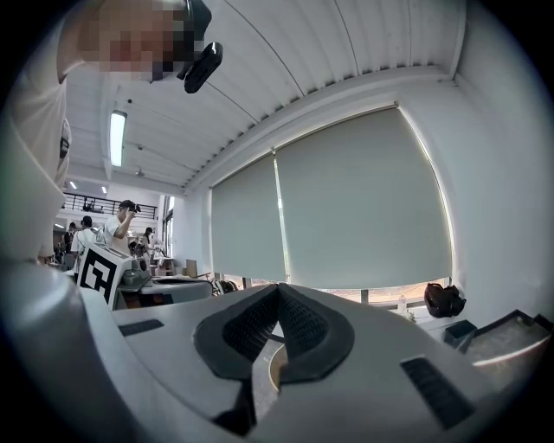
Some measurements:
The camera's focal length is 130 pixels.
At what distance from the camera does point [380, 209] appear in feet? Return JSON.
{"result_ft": 3.6}
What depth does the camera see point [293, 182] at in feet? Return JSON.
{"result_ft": 5.4}
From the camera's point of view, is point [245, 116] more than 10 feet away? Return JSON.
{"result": false}
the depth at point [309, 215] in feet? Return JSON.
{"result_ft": 4.9}
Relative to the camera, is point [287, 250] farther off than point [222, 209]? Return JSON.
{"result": false}
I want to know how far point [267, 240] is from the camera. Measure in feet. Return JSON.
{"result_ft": 5.8}
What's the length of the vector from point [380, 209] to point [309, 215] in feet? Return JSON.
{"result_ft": 2.5}
